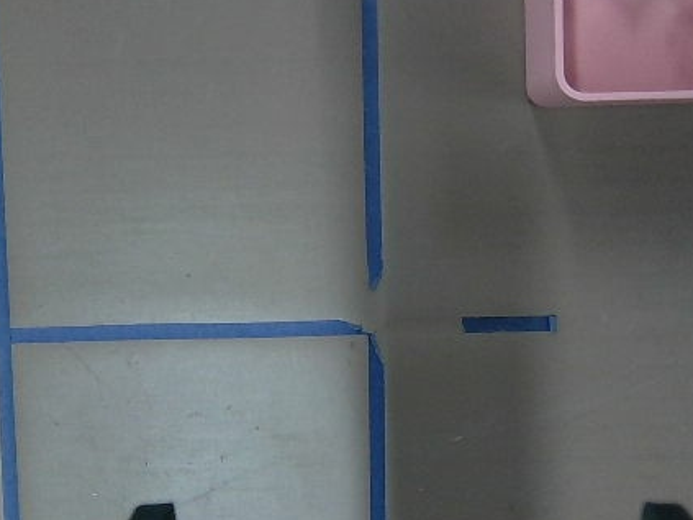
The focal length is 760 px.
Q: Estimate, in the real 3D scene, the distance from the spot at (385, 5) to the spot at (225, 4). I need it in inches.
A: about 4.0 in
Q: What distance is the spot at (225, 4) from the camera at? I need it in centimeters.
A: about 47.7 cm
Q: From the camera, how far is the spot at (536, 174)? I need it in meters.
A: about 0.485 m
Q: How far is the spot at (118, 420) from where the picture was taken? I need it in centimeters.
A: about 50.0 cm
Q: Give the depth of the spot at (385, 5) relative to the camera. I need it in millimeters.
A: about 477 mm
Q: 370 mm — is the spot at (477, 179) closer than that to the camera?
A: no
